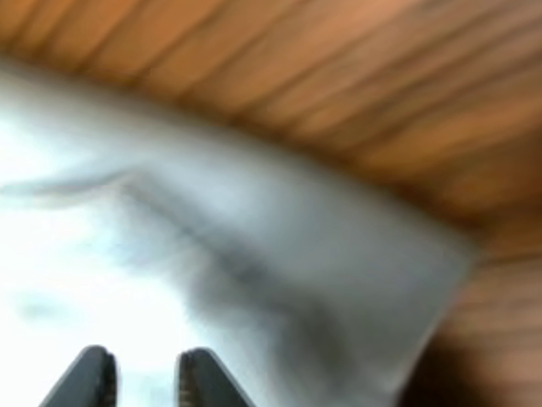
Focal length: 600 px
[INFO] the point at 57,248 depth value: 0.127 m
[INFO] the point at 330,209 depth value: 0.101 m
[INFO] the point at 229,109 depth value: 0.104 m
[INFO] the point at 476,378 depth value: 0.107 m
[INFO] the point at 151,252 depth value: 0.117 m
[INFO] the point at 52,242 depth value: 0.127 m
